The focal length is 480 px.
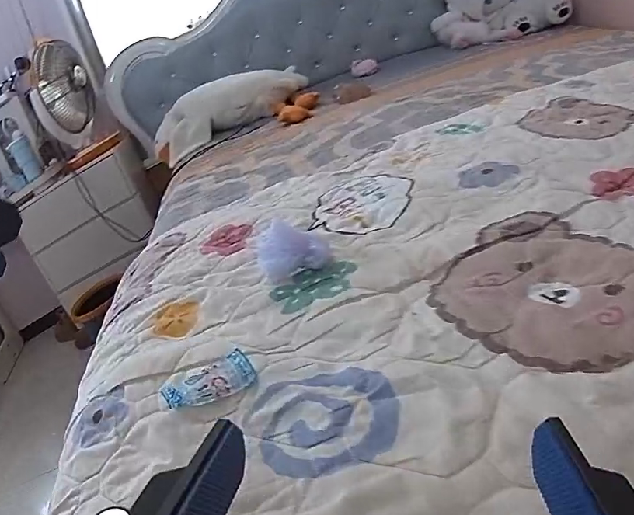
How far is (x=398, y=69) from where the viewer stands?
1.837 m

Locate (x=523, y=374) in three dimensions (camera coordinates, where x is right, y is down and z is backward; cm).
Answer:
(13.6, 7.7, -28.9)

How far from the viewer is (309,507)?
0.256 m

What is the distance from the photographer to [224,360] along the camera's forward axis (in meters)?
0.403

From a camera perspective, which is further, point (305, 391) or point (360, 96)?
point (360, 96)

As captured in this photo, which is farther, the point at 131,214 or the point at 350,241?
the point at 131,214

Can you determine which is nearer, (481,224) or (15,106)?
(481,224)

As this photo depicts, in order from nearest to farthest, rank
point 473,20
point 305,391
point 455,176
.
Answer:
point 305,391 < point 455,176 < point 473,20

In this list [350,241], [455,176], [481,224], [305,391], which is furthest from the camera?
[455,176]

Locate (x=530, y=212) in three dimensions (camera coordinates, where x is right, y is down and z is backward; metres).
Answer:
(0.222, -0.051, -0.467)

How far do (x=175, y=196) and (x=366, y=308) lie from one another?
874 mm

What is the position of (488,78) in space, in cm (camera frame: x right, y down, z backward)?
(48.1, -53.7, -126.7)

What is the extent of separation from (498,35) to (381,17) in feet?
1.808

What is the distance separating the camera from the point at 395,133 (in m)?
0.991

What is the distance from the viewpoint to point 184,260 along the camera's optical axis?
67.0cm

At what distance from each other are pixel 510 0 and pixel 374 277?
197.2cm

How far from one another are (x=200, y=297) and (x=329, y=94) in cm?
141.9

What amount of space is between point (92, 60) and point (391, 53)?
1.483 m

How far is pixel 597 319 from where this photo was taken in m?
0.300

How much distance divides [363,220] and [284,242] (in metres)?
0.119

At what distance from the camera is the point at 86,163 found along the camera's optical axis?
5.978ft

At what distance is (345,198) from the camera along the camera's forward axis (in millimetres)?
683

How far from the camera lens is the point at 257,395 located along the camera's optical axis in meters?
0.369
